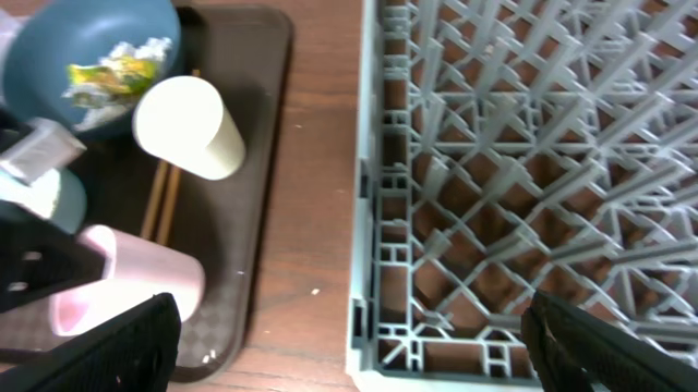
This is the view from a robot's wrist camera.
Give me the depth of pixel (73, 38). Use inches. Approximately 16.4 in
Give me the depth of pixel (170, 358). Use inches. Approximately 3.6 in
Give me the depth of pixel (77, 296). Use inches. Approximately 9.8 in
